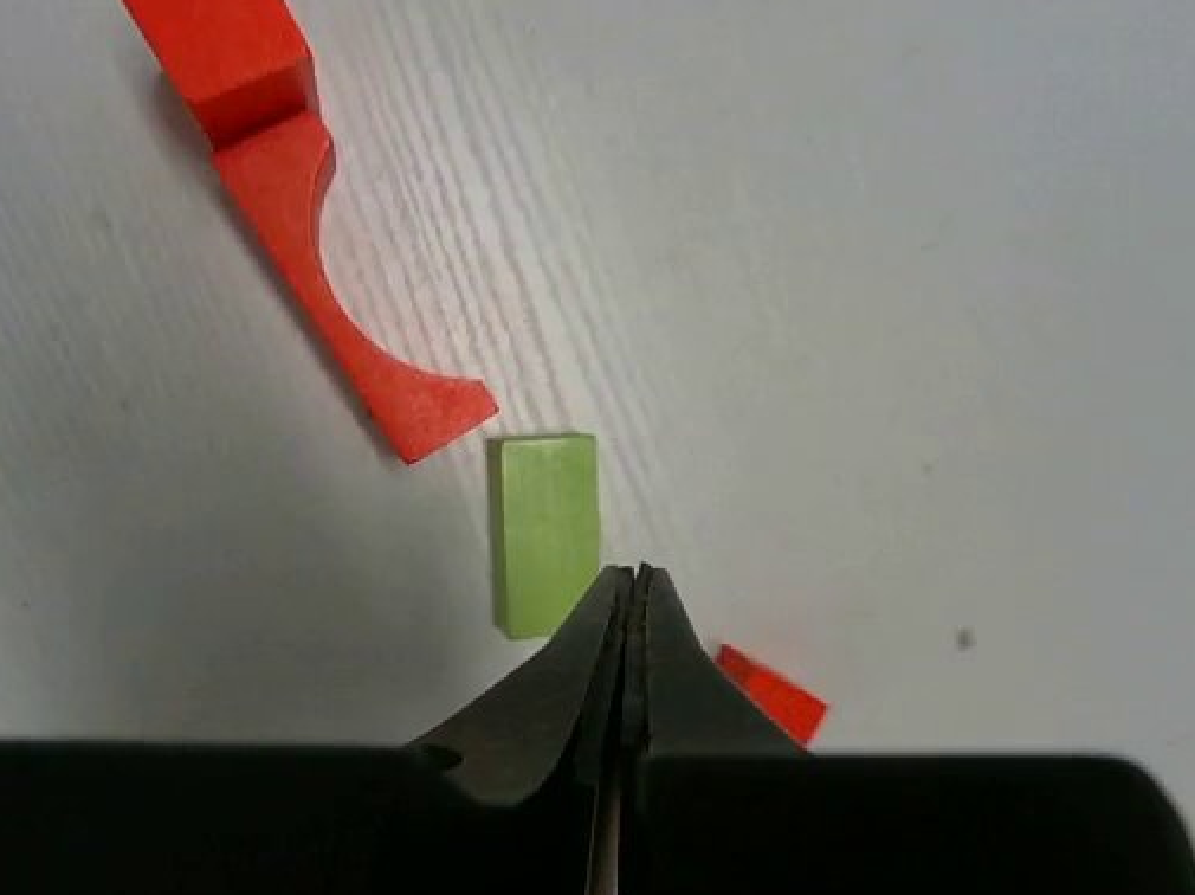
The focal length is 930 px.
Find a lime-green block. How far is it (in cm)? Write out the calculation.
Position in the image: (545, 498)
Edge pixels: (495, 538), (599, 535)
Size in the image = √((599 - 495)² + (538 - 535)²) = 104 px
Real size ≈ 2.6 cm
Distance from the camera = focal length × real size / size in the image = 930 × 2.6 / 104 = 23.2 cm
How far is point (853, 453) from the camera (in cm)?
26.9
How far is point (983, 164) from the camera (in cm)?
27.3
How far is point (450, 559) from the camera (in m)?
0.24
